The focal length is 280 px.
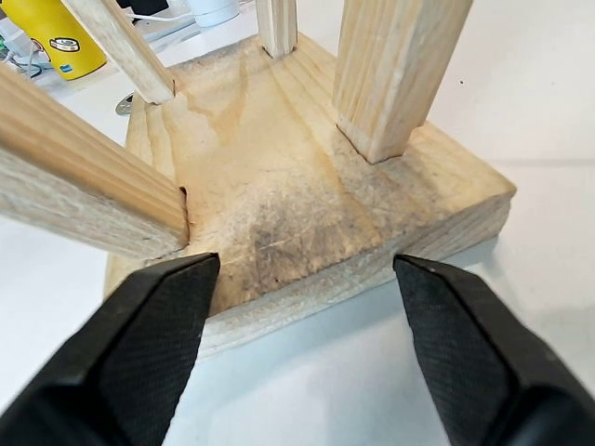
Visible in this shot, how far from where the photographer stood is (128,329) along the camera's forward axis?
5.6 cm

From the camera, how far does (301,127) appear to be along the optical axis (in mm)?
144

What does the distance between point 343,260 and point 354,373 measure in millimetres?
43

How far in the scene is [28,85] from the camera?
0.080 metres

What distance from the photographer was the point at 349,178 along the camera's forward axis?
0.373 feet

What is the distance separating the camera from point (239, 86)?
19.3 cm

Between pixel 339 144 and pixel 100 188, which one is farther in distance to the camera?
pixel 339 144

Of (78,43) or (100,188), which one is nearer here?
(100,188)

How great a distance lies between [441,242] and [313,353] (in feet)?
0.213

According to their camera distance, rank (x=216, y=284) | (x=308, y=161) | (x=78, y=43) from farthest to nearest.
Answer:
1. (x=78, y=43)
2. (x=308, y=161)
3. (x=216, y=284)

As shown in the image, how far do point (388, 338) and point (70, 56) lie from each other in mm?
548

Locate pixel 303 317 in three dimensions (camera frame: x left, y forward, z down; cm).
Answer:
(0.0, 11.7, 3.1)

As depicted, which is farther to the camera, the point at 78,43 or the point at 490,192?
the point at 78,43

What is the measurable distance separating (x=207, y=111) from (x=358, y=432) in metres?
0.191

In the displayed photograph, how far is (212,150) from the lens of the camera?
0.151 metres

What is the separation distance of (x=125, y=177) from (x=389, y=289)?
0.110 m

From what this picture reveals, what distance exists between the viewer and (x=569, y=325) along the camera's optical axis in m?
0.095

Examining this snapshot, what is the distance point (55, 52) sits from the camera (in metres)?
0.381

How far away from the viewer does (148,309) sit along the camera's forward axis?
6.2 centimetres

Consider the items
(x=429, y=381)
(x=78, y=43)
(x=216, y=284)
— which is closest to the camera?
(x=429, y=381)

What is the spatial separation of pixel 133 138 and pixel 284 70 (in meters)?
0.110

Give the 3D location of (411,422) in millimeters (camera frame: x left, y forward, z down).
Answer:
(-35, 91, 58)

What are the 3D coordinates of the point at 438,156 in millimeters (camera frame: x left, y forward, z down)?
(-51, 107, -33)
